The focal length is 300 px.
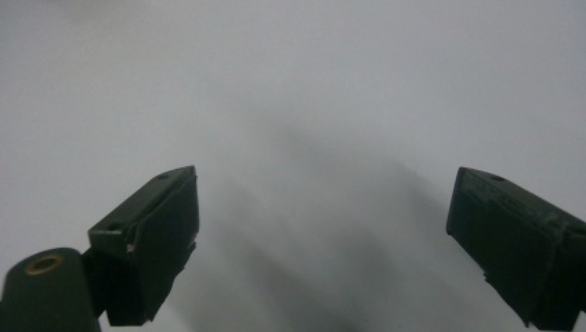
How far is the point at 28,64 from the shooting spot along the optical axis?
6.84 inches

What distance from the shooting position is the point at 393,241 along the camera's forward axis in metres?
0.128

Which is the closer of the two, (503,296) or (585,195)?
(503,296)

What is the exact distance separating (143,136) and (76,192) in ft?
0.130

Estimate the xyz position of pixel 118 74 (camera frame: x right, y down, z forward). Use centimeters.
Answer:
(-10.0, -5.3, 17.2)

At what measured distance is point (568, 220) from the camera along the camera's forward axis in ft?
0.206

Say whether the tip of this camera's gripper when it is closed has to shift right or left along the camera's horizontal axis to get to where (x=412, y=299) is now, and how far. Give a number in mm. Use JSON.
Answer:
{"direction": "right", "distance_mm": 38}

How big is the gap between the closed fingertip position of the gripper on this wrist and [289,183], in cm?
3.0

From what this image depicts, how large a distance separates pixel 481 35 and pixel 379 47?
64 millimetres

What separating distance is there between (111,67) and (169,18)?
49 mm

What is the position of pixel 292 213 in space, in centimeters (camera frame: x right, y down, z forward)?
(0.0, 2.1, 13.4)

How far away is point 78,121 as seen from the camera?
0.515 ft

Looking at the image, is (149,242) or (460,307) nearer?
(149,242)

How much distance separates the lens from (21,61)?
0.574 feet

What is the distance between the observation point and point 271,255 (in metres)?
0.126

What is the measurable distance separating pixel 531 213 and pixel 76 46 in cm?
23.3

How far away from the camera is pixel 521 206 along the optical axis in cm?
6.9

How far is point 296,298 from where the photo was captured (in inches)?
4.68

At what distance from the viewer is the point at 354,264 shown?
4.88 inches

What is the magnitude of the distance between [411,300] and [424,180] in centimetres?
5.3

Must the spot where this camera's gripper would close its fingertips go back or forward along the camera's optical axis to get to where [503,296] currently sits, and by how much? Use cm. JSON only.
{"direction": "back", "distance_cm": 3.8}

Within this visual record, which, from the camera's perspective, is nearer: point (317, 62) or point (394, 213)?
point (394, 213)

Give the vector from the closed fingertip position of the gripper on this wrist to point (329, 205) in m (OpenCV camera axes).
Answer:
(0.008, 0.011, 0.023)

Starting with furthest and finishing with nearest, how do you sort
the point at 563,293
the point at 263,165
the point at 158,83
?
the point at 158,83, the point at 263,165, the point at 563,293

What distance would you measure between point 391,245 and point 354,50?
0.113 metres

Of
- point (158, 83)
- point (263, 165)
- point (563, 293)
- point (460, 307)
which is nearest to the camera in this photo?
point (563, 293)

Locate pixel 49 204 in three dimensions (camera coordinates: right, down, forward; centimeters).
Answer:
(-11.2, 1.8, 13.7)
